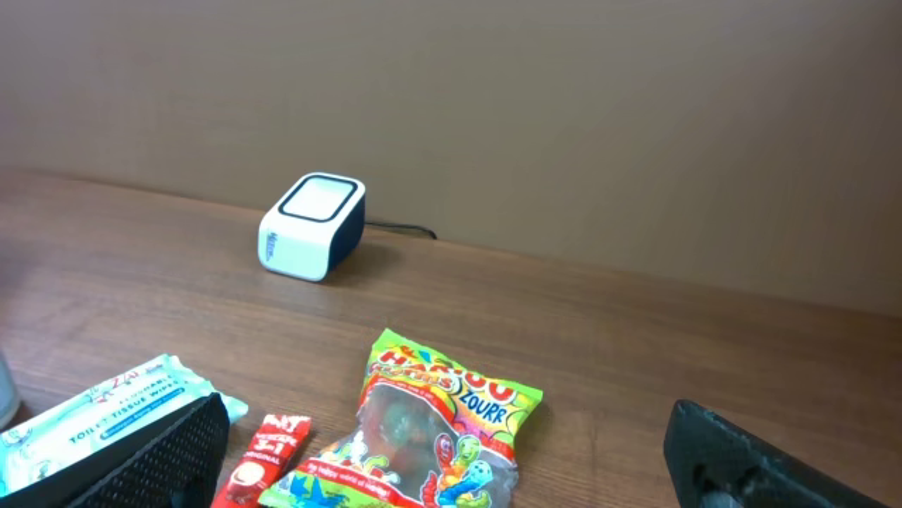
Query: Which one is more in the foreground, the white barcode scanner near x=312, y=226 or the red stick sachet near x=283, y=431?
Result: The red stick sachet is closest.
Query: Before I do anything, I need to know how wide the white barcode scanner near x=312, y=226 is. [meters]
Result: That'd be about 0.109 m.
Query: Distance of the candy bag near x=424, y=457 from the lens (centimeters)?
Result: The candy bag near x=424, y=457 sits about 27.5 cm away.
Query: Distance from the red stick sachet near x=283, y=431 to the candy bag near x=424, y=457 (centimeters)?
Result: Best guess: 10.1 cm.
